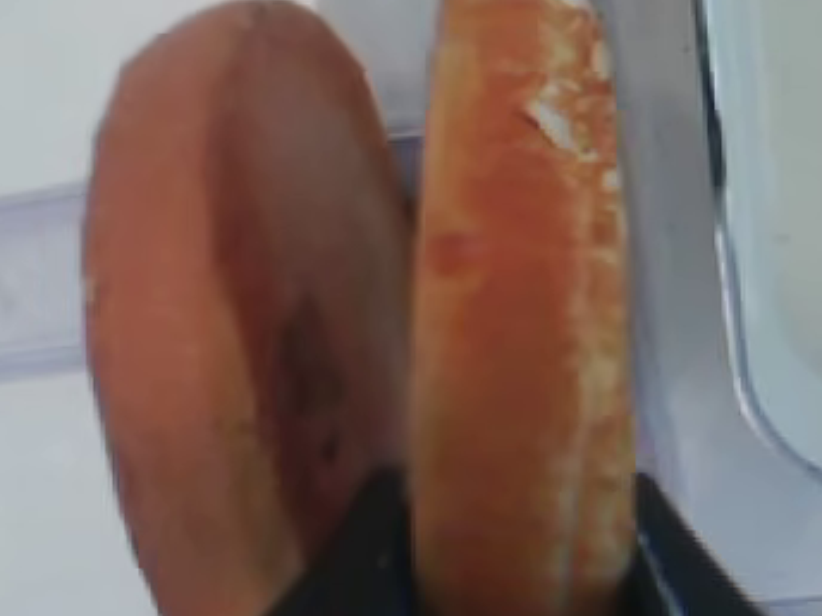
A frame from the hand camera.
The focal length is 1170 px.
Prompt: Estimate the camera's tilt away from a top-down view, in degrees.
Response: 25 degrees

